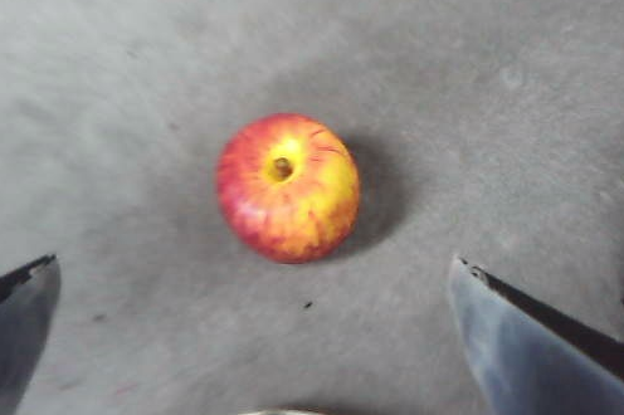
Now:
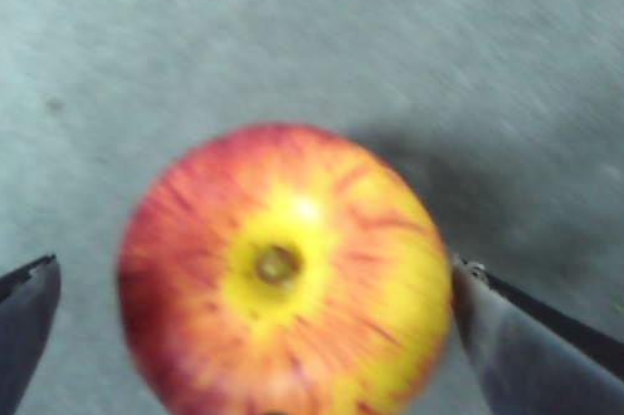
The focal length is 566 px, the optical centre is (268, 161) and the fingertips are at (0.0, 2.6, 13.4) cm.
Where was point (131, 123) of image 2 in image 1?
[212, 134]
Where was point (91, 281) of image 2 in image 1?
[187, 211]
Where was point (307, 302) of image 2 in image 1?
[293, 177]
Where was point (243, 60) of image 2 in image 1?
[272, 103]
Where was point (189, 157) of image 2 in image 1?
[250, 124]
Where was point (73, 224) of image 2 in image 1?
[181, 184]
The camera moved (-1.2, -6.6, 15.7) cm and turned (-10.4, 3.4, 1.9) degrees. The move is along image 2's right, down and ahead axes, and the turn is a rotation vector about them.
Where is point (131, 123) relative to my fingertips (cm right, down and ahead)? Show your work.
Match in image 1: (212, 134)
Lens distortion: small
Without the rotation = (212, 134) rotated by (10.4, -3.4, -1.9) degrees = (173, 31)
Parallax in y = 31 - 123 = -92 px
Pixels from centre = 31 - 161 = -130 px
Depth = (focal length * move down - pixels from centre * move ahead) / parallax = (566 * (-6.6) - (-130) * 15.7) / (-92) = (-3735.6 - (-2041)) / (-92) = -1694.6 / (-92) = 18.4 cm
Right of the camera = (x - centre x) * depth / focal length = (131 - 268) * 18.4 / 566 = -4.5 cm
Down from the camera = (y - centre y) * depth / focal length = (123 - 161) * 18.4 / 566 = -1.2 cm
Offset = (right, down, depth) - fingertips = (-4.5, -1.2, 18.4) - (0.0, 2.6, 13.4) = (-4.5, -3.8, 5.0) cm
Is that point where the fingertips would close? no
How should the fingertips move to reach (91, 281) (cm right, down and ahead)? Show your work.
Match in image 1: (187, 211)
Lens distortion: small
Without the rotation = (187, 211) rotated by (10.4, -3.4, -1.9) degrees = (152, 111)
Parallax in y = 111 - 281 = -170 px
Pixels from centre = 111 - 161 = -50 px
Depth = (focal length * move down - pixels from centre * move ahead) / parallax = (566 * (-6.6) - (-50) * 15.7) / (-170) = (-3735.6 - (-785)) / (-170) = -2950.6 / (-170) = 17.4 cm
Right of the camera = (x - centre x) * depth / focal length = (91 - 268) * 17.4 / 566 = -5.4 cm
Down from the camera = (y - centre y) * depth / focal length = (281 - 161) * 17.4 / 566 = 3.7 cm
Offset = (right, down, depth) - fingertips = (-5.4, 3.7, 17.4) - (0.0, 2.6, 13.4) = (-5.4, 1.1, 4.0) cm
Is that point where the fingertips would close? no
